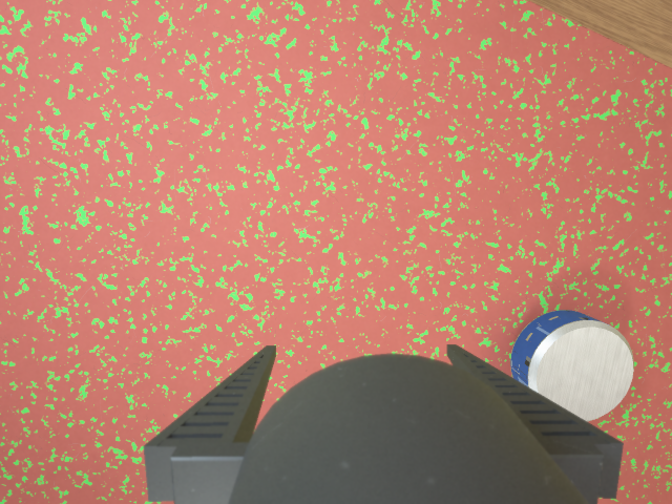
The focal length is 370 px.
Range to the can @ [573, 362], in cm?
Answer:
28.3 centimetres.
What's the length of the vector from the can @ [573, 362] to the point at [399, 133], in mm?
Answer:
219 millimetres.
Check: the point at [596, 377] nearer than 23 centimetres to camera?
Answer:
No.
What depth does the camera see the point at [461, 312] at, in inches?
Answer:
12.2 inches.
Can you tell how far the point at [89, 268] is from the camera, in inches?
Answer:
11.3 inches.
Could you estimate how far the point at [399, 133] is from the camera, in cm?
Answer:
28.6 centimetres.
